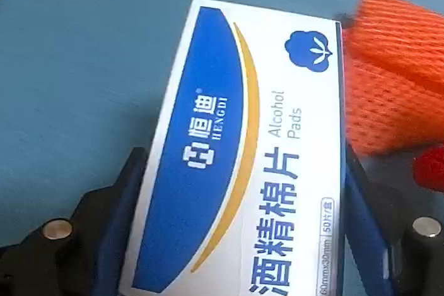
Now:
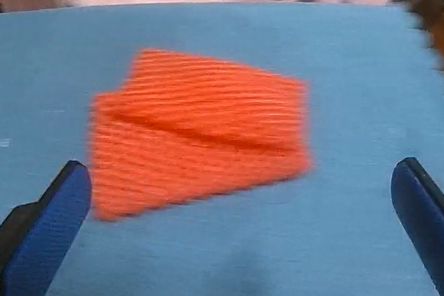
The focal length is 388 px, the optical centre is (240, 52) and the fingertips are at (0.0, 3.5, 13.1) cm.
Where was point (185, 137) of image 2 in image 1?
[422, 84]
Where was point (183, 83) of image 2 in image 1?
[421, 31]
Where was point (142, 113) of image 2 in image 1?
[387, 54]
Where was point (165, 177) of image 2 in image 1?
[404, 121]
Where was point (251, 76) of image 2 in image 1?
out of view
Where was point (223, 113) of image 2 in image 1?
out of view
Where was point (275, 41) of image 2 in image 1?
out of view
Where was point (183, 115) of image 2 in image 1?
[426, 62]
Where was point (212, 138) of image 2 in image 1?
out of view
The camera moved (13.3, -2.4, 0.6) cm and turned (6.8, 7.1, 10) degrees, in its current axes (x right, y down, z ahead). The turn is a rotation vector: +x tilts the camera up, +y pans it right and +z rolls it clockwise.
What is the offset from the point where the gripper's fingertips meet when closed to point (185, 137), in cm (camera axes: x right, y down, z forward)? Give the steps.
Same point in image 1: (422, 84)
Lens distortion: too large to triangulate
Depth by eye: about 25.1 cm
Right of the camera = (x - centre x) * depth / focal length = (185 - 240) * 25.1 / 388 = -3.6 cm
Down from the camera = (y - centre y) * depth / focal length = (137 - 52) * 25.1 / 388 = 5.5 cm
Offset = (right, down, depth) - fingertips = (-3.6, 5.5, 25.1) - (0.0, 3.5, 13.1) = (-3.6, 2.0, 12.0) cm
Between the fingers? no
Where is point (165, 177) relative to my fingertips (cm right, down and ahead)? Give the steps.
Same point in image 1: (404, 121)
Lens distortion: too large to triangulate
Depth by eye: about 22.8 cm
Right of the camera: about -4.6 cm
Down from the camera: about 7.7 cm
Offset = (right, down, depth) - fingertips = (-4.6, 7.7, 22.8) - (0.0, 3.5, 13.1) = (-4.6, 4.2, 9.7) cm
Between the fingers? no
